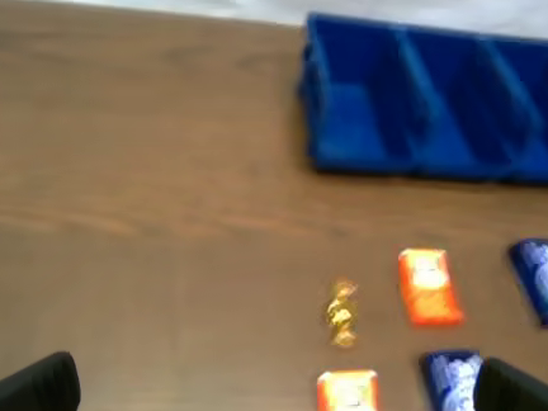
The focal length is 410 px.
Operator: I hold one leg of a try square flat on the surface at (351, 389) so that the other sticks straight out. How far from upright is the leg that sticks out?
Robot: 2°
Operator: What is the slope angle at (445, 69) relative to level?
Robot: 84°
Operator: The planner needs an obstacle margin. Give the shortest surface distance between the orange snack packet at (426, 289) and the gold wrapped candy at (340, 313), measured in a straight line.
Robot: 3.9 centimetres
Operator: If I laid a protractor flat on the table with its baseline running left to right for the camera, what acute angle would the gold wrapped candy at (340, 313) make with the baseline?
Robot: 82°
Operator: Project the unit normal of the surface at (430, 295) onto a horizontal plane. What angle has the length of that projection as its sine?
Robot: 2°
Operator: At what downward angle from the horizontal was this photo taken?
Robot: 50°
